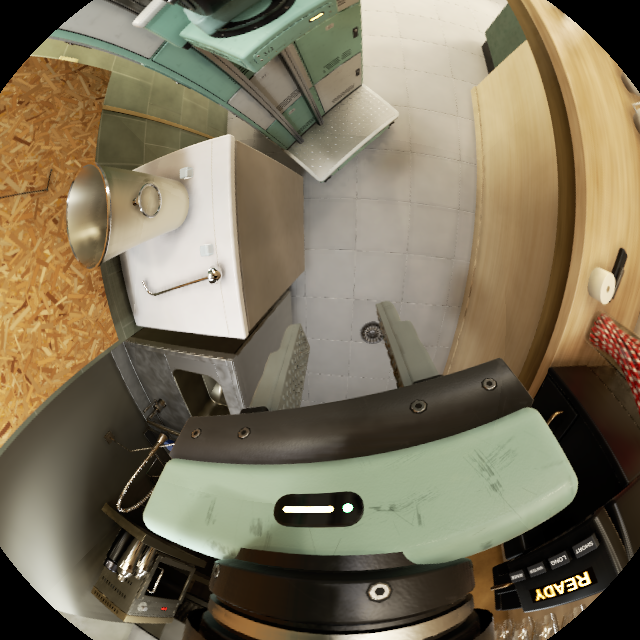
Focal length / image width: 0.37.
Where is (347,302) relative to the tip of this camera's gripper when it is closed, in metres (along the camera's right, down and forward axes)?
(0.158, -0.113, 1.314)

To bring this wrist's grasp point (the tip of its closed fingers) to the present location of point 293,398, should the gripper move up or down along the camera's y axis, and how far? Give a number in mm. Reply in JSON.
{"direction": "down", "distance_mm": 33}

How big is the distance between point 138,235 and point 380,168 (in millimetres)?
1210

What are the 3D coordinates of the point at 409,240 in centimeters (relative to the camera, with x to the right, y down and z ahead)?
(51.4, -45.6, 124.0)

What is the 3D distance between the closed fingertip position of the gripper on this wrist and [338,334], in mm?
1428

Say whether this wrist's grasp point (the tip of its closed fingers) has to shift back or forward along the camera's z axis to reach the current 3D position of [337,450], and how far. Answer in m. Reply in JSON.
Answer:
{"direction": "back", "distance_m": 0.102}

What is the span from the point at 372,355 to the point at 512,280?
40.66 inches

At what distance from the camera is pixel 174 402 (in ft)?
2.950

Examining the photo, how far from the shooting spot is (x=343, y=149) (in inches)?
37.33

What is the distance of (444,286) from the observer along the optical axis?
1313 mm

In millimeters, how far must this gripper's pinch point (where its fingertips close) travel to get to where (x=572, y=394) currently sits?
446

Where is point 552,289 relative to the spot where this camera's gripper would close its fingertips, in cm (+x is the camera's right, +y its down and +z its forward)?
(48.1, -6.9, 17.4)

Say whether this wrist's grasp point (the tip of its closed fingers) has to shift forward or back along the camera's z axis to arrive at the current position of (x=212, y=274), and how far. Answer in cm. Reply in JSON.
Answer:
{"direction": "forward", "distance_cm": 37.4}

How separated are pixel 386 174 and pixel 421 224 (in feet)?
1.133

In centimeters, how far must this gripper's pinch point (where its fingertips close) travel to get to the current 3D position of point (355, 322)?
138.1

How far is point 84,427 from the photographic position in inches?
21.38

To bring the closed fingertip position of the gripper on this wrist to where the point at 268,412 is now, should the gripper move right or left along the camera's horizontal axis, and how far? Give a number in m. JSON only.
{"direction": "left", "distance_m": 0.030}

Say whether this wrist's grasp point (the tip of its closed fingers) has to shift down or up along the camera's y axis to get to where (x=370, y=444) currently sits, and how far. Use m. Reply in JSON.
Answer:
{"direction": "down", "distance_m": 0.025}

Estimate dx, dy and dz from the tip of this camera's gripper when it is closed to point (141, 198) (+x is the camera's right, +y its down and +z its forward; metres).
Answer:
(-0.360, -0.240, 0.171)

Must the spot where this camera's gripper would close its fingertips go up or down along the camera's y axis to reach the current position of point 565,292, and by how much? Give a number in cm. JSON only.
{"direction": "up", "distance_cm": 5.6}
